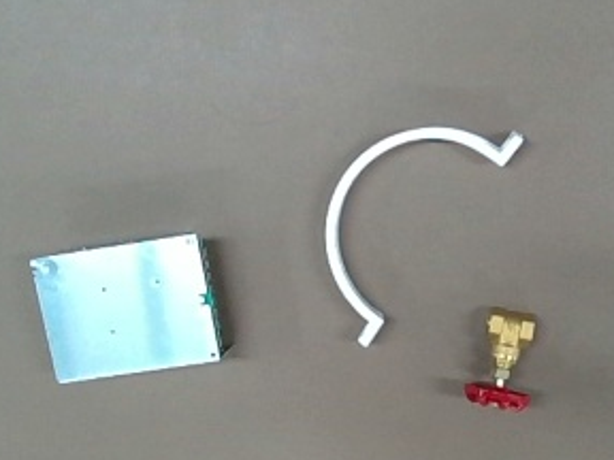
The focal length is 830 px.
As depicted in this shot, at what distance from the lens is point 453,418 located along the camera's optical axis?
0.652 metres

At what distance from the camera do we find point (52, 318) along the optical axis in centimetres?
65.5

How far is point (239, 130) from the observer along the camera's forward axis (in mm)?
647

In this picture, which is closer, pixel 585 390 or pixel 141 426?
pixel 585 390

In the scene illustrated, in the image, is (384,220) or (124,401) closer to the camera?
(384,220)

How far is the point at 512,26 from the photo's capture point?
0.608 metres

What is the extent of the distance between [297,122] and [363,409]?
23.4 cm

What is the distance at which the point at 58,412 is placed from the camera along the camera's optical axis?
697 millimetres

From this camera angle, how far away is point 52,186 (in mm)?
673

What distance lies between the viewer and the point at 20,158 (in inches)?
26.52

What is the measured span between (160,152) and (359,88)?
16.2cm

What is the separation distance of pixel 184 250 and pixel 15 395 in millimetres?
201

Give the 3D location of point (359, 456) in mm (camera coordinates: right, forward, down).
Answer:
(43, 667, 184)

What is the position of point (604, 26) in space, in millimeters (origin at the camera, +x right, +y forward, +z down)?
(223, 598, -153)

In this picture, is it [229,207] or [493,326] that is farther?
[229,207]

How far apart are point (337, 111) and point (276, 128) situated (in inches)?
1.95

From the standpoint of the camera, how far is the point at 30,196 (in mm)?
676

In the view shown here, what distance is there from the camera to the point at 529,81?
611mm

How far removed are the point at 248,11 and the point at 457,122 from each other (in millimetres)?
179

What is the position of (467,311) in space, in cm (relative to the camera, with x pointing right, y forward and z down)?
(12.7, 64.0, 6.4)

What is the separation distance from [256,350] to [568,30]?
13.61 inches
